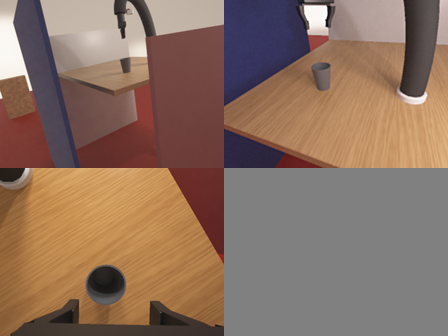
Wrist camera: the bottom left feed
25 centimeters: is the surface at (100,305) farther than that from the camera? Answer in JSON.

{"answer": true}

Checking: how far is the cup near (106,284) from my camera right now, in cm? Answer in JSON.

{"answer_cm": 35.4}

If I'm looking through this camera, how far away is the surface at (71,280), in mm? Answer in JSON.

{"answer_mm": 350}

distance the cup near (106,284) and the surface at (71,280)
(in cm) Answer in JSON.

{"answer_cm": 8.1}

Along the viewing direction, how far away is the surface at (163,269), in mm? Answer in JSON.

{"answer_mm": 374}

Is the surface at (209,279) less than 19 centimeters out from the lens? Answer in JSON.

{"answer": false}

